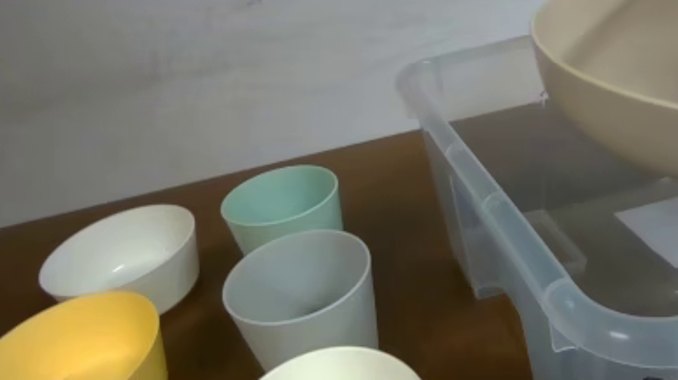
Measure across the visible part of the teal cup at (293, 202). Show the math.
Real size ~ 7.5 cm
Edge pixels: (227, 221), (337, 191)
Size in the image = sqrt((337 - 227)**2 + (221 - 191)**2) = 114 px
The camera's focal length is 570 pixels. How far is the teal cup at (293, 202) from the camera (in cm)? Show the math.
Distance = focal length * real size / size in the image = 570 * 7.5 / 114 = 37.5 cm
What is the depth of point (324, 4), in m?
0.559
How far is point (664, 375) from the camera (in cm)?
14.9
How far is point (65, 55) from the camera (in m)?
0.559
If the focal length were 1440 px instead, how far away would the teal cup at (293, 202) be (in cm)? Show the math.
Distance = focal length * real size / size in the image = 1440 * 7.5 / 114 = 94.7 cm
